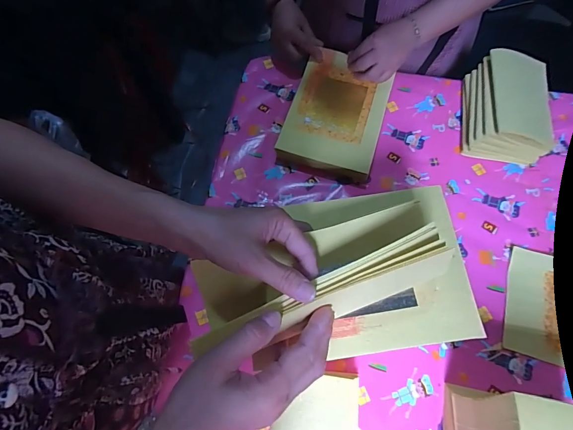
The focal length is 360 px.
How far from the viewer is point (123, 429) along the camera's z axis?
36.2 centimetres

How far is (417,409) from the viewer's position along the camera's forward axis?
0.496 metres

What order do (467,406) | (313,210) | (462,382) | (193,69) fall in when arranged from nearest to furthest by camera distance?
(313,210) → (467,406) → (462,382) → (193,69)

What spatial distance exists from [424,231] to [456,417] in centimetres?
30.9

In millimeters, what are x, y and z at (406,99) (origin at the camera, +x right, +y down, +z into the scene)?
(225, -216, 665)

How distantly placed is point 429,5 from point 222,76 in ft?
3.977

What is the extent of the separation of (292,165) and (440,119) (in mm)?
287

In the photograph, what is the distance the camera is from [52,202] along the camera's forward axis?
31.1cm

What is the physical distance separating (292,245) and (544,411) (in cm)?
30.4

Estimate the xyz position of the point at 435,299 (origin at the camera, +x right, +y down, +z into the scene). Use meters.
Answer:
(0.149, 0.085, 0.357)

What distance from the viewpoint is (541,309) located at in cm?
53.6

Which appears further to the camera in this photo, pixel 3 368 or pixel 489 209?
pixel 489 209

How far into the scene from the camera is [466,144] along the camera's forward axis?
605mm

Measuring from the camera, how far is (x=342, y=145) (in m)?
0.602

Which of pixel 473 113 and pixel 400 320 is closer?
pixel 400 320

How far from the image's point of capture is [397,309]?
0.357m

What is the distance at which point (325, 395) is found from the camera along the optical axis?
0.474 m

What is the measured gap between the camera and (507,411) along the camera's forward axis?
0.362 m

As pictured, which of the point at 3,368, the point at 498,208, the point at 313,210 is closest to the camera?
the point at 3,368

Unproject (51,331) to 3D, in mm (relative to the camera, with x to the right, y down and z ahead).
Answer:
(-157, 78, 238)

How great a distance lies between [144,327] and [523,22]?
4.473ft

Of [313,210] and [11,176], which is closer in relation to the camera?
[11,176]

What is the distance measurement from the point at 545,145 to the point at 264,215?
52.4cm
